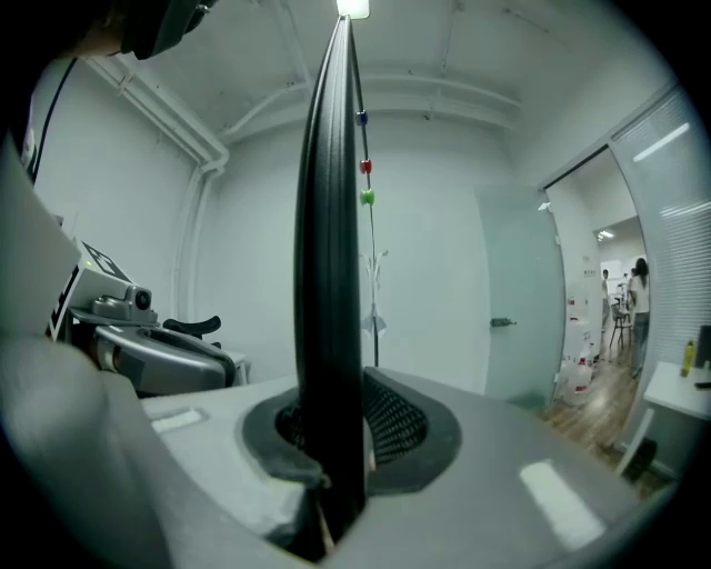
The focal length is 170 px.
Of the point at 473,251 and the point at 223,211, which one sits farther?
the point at 223,211

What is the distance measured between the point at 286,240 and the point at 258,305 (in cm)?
69.8

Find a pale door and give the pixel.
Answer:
[517, 300]

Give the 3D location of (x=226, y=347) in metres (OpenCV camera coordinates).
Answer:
(-1.464, 0.719, 1.539)

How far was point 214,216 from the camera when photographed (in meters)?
1.665

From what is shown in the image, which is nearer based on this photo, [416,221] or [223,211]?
[416,221]

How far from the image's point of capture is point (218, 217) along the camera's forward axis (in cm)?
166.1

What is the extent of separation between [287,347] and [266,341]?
9.43 inches

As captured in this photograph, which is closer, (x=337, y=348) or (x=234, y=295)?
(x=337, y=348)

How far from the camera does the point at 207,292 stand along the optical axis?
1.591 metres

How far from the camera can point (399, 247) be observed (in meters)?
1.436

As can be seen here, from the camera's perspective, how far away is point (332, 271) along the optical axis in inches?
3.04

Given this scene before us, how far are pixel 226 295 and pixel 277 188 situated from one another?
130.2cm

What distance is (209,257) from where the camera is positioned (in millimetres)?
1630

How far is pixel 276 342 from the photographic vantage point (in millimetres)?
1488

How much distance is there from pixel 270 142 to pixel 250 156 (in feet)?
1.053

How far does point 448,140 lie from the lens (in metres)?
1.472

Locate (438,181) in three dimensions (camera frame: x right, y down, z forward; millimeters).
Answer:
(828, -1030, 1446)
